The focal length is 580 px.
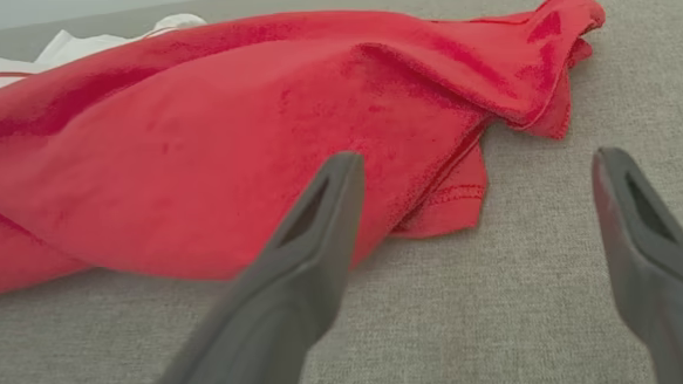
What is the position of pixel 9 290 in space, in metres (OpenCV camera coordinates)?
(-0.135, 0.040, 0.283)

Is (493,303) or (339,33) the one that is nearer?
(493,303)

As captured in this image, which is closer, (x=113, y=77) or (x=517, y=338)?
(x=517, y=338)

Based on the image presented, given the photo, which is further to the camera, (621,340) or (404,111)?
(404,111)

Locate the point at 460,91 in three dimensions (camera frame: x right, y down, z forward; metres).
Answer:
(0.047, -0.040, 0.224)

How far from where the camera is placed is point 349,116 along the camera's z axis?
0.707ft

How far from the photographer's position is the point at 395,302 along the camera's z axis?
0.705 feet

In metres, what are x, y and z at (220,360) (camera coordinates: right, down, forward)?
(-0.013, 0.019, 0.073)

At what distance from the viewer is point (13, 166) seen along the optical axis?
26.4 centimetres

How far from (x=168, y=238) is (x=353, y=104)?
7.9cm

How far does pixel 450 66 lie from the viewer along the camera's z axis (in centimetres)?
23.5

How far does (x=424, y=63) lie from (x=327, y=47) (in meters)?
0.04

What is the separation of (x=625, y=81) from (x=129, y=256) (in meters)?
0.22

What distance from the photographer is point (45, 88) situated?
288 mm

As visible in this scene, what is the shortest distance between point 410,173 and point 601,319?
8.5 cm

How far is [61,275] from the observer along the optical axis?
0.25 meters

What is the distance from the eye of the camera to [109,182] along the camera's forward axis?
243 millimetres

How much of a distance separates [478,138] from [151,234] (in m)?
0.13

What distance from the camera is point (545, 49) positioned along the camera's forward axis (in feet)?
0.81

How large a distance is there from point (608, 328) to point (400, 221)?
85 mm

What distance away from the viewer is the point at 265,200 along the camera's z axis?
0.21 metres

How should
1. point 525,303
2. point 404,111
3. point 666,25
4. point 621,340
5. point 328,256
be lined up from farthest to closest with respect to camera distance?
point 666,25 > point 404,111 > point 525,303 > point 621,340 > point 328,256

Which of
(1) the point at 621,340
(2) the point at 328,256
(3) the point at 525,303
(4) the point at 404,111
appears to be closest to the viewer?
(2) the point at 328,256
